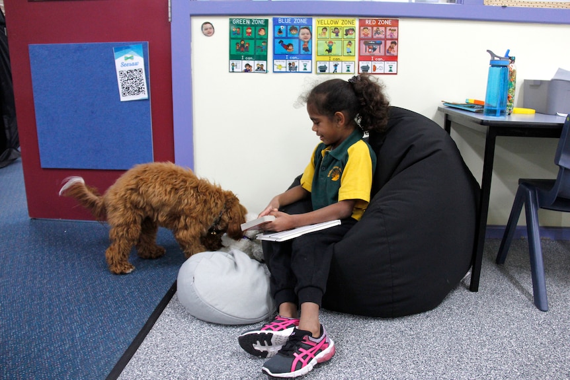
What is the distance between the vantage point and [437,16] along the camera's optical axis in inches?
90.5

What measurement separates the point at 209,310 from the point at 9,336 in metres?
0.73

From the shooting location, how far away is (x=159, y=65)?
2500mm

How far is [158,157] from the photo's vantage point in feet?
8.62

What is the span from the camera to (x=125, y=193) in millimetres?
2025

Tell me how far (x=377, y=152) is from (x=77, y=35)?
184 cm

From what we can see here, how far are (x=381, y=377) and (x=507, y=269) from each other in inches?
44.5

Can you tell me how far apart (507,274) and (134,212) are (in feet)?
5.88

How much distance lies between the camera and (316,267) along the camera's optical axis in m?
1.59

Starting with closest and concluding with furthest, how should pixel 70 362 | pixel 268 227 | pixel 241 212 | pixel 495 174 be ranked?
pixel 70 362 → pixel 268 227 → pixel 241 212 → pixel 495 174

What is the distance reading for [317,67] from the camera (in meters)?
2.39

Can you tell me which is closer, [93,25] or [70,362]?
[70,362]

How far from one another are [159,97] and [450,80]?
163 centimetres

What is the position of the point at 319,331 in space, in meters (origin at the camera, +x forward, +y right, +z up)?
(1.49, 0.12, -0.48)

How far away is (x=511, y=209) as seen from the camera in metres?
2.34

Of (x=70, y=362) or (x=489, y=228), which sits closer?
(x=70, y=362)

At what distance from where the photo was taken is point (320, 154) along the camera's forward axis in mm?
1989

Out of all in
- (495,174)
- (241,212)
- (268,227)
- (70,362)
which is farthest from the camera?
(495,174)

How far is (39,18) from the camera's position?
2531mm

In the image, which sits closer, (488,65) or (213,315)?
(213,315)

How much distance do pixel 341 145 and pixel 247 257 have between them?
0.64 meters

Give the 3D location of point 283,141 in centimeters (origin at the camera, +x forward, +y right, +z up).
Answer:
(249, -1, 27)

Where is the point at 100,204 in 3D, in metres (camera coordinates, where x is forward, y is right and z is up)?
(2.15, -0.90, -0.07)
